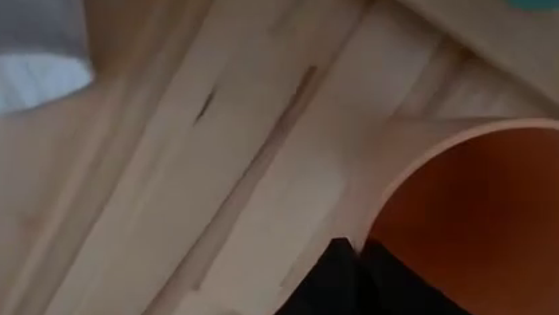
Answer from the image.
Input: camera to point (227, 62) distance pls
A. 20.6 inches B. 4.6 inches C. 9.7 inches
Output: C.
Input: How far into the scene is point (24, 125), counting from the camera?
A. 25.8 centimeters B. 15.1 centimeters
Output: A.
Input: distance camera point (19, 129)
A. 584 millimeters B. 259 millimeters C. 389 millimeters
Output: B.
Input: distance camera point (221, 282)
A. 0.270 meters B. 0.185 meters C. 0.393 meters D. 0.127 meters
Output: A.
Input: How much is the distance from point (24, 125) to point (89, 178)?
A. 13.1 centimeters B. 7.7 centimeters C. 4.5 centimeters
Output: C.
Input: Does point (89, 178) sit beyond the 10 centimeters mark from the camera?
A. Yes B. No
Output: A.
